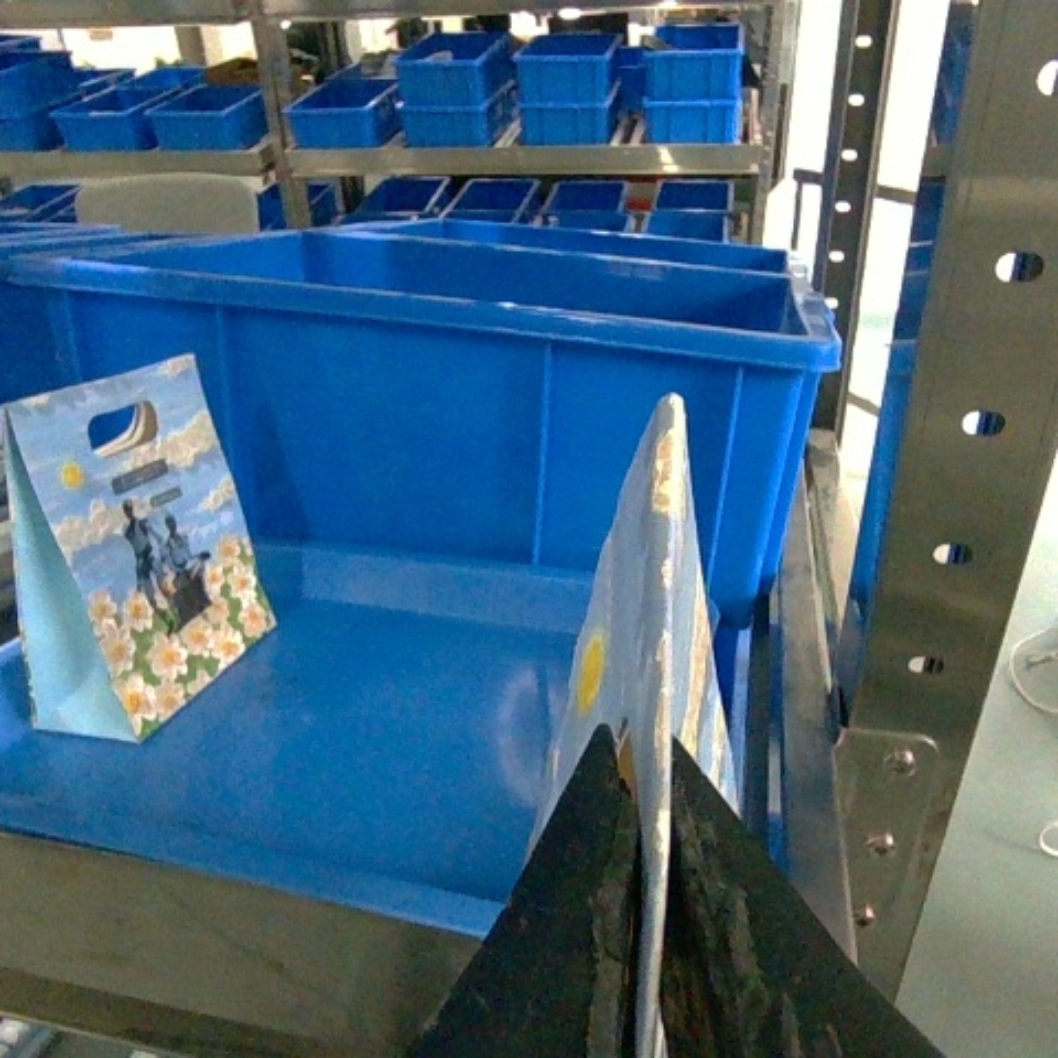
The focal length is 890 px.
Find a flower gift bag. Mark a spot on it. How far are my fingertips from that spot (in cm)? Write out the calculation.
Where the fingertips would meet: at (639, 750), depth ~ 10.1 cm
Flower gift bag: at (139, 596), depth ~ 39.8 cm
Forward = object depth - fingertip depth = 39.8 - 10.1 = 29.7 cm
Right of the fingertips ~ -19.9 cm
Down from the fingertips ~ -0.2 cm
Total distance = sqrt(forward**2 + right**2 + down**2) = sqrt(29.7**2 + (-19.9)**2 + (-0.2)**2) = 35.8 cm
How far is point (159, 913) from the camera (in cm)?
30.1
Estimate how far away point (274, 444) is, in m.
0.517
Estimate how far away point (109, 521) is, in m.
0.383
